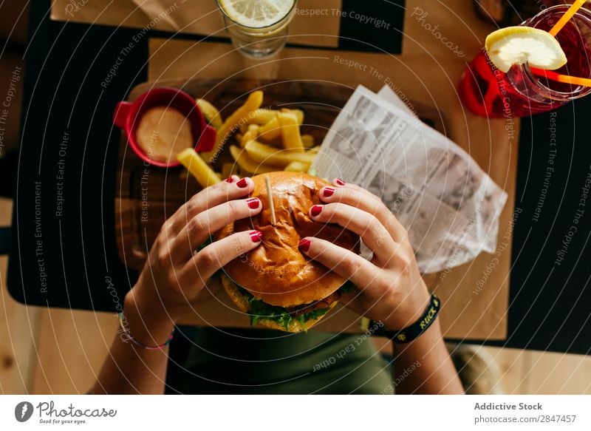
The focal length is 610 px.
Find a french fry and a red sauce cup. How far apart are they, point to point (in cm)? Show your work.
French fry: at (275, 155), depth ≈ 52.5 cm
Red sauce cup: at (168, 100), depth ≈ 54.1 cm
Offset in the image plane ≈ 10.9 cm
Depth offset = 54.1 - 52.5 = 1.6 cm
Straight-line distance = √(offset in the image plane² + depth offset²) = √(10.9² + 1.6²) = 11.0 cm
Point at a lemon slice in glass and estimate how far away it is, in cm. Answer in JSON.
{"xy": [524, 48], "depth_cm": 48.3}
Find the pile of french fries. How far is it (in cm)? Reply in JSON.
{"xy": [253, 142], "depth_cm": 53.0}
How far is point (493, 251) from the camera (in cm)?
57.7
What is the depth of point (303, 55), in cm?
56.4
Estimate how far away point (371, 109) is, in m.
0.561
